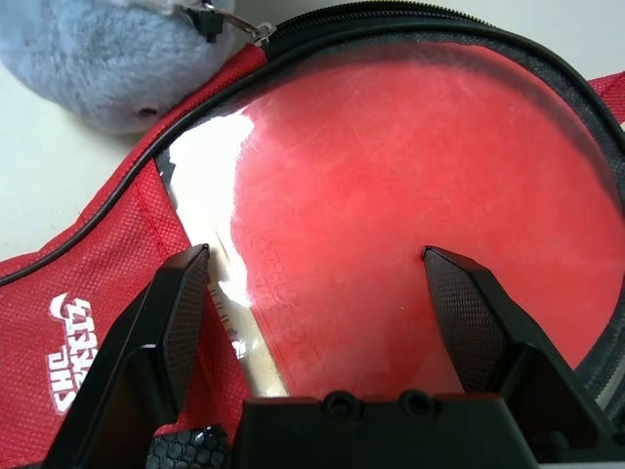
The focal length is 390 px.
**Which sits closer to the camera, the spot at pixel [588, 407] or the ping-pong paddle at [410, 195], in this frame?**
the spot at pixel [588, 407]

